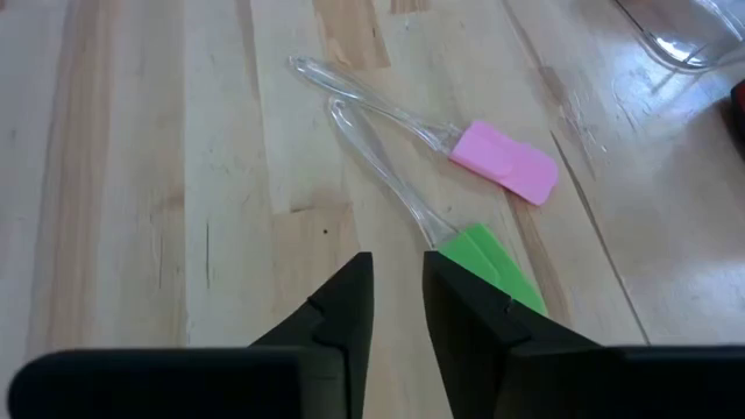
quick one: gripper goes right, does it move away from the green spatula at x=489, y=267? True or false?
false

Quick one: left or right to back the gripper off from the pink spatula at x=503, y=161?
left

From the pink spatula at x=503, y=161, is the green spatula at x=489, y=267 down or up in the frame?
down

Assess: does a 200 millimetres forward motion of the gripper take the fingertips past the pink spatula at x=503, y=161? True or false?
true

